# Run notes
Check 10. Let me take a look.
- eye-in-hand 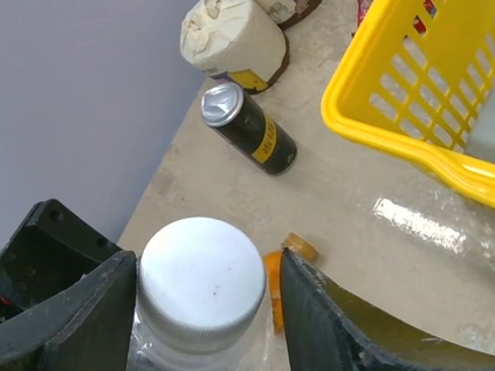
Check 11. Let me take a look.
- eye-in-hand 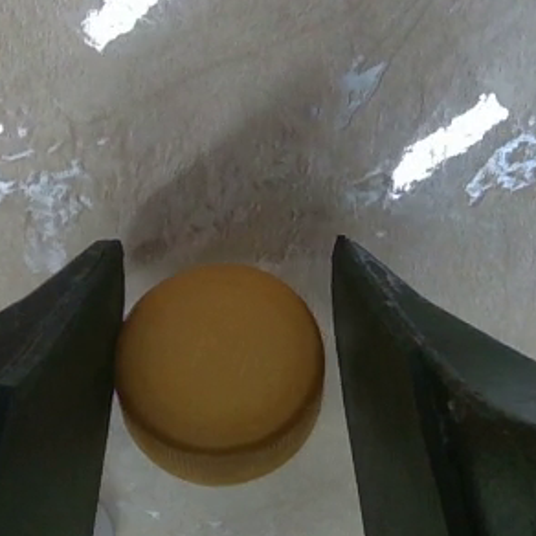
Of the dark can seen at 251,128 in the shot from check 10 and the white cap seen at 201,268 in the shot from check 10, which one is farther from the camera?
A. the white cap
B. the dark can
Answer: B
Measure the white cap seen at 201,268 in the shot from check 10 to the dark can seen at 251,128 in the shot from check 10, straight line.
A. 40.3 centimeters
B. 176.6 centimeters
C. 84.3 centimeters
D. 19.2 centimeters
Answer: A
